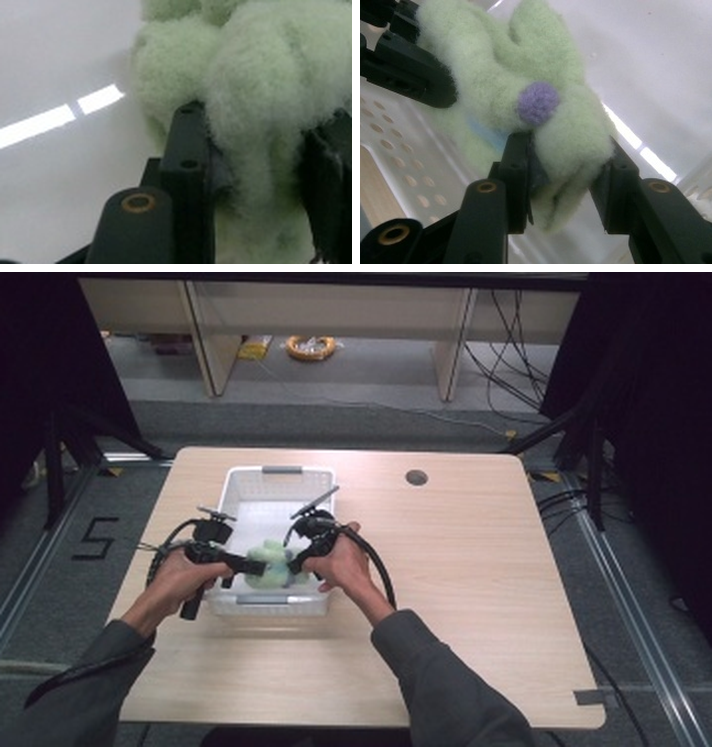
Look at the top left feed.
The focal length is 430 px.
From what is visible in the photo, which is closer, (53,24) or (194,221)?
(194,221)

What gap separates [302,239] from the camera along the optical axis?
93mm

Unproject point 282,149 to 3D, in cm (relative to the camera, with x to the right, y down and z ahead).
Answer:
(2.2, 0.4, 8.5)

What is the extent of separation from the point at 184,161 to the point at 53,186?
8.2cm

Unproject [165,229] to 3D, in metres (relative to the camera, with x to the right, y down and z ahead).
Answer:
(-0.001, 0.014, 0.062)

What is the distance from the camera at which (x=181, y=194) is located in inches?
2.86

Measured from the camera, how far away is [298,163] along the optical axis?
0.285ft

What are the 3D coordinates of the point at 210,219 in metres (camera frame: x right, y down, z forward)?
(0.006, 0.016, 0.077)

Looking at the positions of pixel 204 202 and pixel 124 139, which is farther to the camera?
pixel 124 139

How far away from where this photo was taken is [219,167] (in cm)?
8.5

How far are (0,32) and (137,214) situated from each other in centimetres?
11.0

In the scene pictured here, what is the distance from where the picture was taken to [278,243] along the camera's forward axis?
9.2 centimetres

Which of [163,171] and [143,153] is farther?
[143,153]

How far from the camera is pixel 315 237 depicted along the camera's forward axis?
8.1 cm

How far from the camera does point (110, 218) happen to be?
0.213 feet

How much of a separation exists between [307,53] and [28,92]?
0.102 m

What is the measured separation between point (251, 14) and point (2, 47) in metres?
0.098

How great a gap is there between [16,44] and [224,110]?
0.319 ft

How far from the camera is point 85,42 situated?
15.5cm

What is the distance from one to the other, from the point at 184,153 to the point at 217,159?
0.45 inches

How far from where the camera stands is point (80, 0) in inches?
6.22
